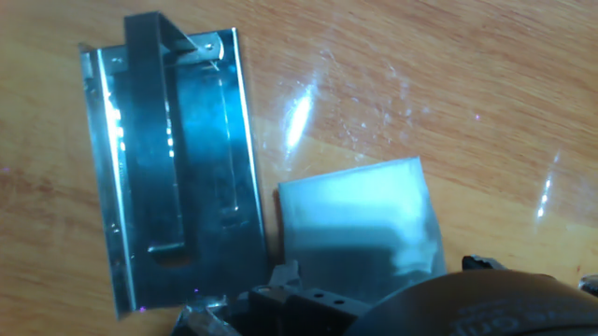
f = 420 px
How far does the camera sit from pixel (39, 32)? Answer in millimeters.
291 millimeters
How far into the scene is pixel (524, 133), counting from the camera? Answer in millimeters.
314 millimeters
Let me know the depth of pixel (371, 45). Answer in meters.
0.307 meters
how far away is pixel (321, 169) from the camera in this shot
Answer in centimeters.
30.2 centimeters
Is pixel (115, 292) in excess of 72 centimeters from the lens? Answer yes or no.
no
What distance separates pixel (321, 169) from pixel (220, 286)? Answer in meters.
0.107 meters
